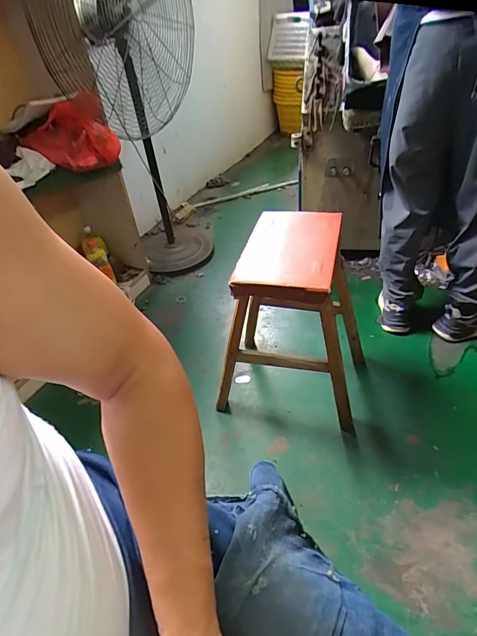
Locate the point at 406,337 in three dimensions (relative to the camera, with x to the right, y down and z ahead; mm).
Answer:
(608, 69, 1397)

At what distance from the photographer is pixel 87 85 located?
126.2 cm

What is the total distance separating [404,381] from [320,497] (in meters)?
0.502

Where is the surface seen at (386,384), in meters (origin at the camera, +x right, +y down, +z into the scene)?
(0.479, 0.214, 1.249)

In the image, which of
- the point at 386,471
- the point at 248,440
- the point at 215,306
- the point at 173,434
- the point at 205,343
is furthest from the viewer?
the point at 215,306

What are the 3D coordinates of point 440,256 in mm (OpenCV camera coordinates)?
(867, -263, 1656)

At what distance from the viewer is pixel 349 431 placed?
3.524 ft

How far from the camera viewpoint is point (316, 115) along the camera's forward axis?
1.444 m

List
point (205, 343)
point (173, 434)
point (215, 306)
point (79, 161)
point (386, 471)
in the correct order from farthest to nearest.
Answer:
point (215, 306) > point (205, 343) > point (79, 161) > point (386, 471) > point (173, 434)

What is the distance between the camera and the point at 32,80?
1249 millimetres

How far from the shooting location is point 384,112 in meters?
1.196

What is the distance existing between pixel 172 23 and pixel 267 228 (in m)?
1.063

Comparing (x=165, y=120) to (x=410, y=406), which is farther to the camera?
(x=165, y=120)

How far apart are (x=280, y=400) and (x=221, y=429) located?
21.0 centimetres

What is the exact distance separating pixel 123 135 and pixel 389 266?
45.35 inches

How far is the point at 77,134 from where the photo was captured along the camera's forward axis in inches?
50.34

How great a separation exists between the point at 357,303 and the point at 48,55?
1.421 m

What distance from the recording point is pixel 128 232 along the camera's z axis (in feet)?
5.738

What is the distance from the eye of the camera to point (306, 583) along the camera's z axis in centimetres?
36.7

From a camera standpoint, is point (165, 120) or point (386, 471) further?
point (165, 120)

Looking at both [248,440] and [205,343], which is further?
[205,343]

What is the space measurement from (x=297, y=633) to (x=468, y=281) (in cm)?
121.5

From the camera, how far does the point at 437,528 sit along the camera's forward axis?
0.894 m
